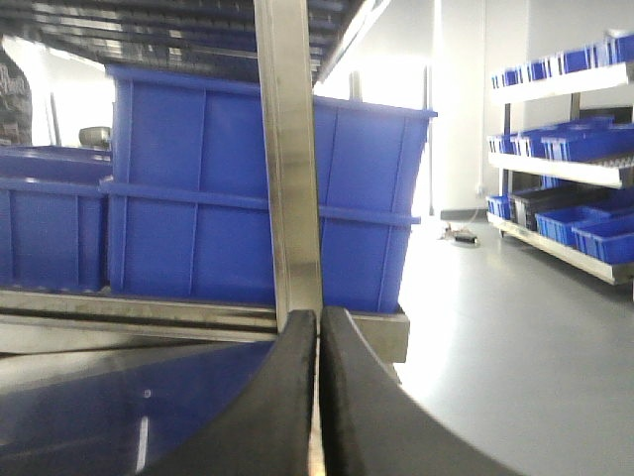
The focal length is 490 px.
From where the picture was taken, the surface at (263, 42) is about 0.587 m away.
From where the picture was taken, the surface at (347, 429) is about 0.072 m away.
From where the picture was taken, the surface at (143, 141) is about 0.712 m away.
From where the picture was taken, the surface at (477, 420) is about 1.849 m away.
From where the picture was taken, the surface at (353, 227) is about 0.752 m away.
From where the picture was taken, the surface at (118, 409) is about 0.519 m away.
